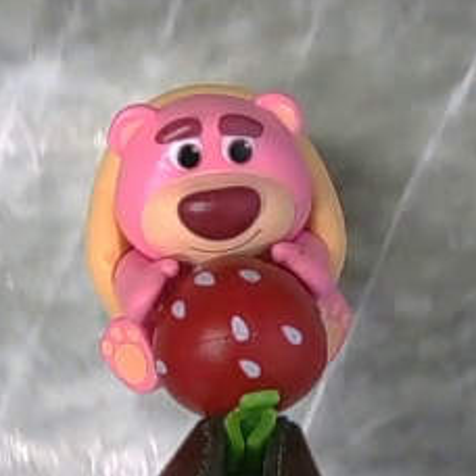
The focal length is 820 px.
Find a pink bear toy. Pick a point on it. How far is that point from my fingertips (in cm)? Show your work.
Where the fingertips would meet: at (246, 442), depth ≈ 14.9 cm
Pink bear toy: at (211, 172), depth ≈ 14.3 cm
Forward = object depth − fingertip depth = 14.3 − 14.9 = -0.6 cm
Right of the fingertips ≈ -0.6 cm
Down from the fingertips ≈ -4.8 cm
Straight-line distance = √(forward² + right² + down²) = √((-0.6)² + (-0.6)² + (-4.8)²) = 4.9 cm
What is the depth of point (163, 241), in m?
0.145
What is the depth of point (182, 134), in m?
0.144
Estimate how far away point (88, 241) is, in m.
0.163
